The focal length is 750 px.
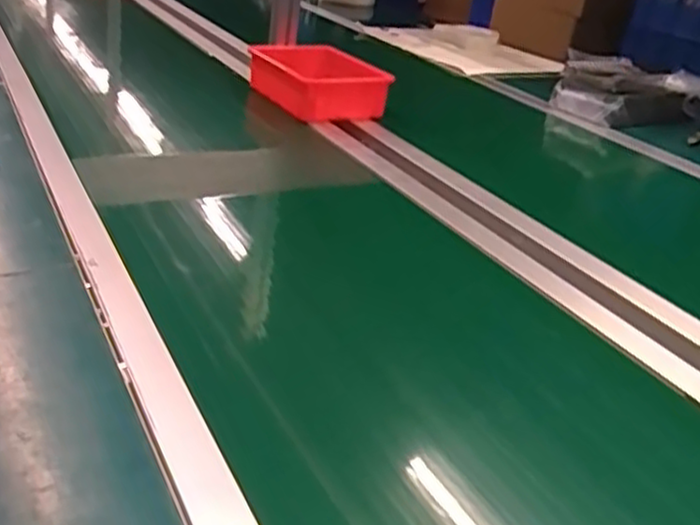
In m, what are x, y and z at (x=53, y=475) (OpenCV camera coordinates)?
(-0.191, 0.138, 0.465)

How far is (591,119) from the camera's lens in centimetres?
143.7

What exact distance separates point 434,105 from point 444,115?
0.183 ft

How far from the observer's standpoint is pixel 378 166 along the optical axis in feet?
3.56

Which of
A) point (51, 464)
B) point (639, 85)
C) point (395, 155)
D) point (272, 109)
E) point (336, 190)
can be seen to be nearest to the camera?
point (51, 464)

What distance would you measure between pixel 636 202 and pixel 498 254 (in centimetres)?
74.9

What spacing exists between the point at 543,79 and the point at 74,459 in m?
1.48

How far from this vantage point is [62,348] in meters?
0.58

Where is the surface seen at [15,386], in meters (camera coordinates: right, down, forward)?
(-0.250, 0.093, 0.537)

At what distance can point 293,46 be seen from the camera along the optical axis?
139.8 centimetres

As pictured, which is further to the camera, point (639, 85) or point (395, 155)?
point (639, 85)

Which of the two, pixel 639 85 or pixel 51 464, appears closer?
pixel 51 464

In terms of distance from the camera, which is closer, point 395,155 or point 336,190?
point 336,190

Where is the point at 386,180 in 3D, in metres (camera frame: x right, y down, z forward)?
(0.048, -0.112, 1.026)

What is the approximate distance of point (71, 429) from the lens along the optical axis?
0.50 meters

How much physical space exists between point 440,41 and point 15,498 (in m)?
1.67

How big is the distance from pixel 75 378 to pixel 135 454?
0.319 feet

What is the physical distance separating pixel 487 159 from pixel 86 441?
129.7 cm

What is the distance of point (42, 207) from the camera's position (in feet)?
2.61

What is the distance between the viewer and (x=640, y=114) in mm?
1423

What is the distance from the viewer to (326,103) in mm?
1219

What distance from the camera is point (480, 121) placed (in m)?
1.68

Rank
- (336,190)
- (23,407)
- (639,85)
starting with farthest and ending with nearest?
1. (639,85)
2. (336,190)
3. (23,407)
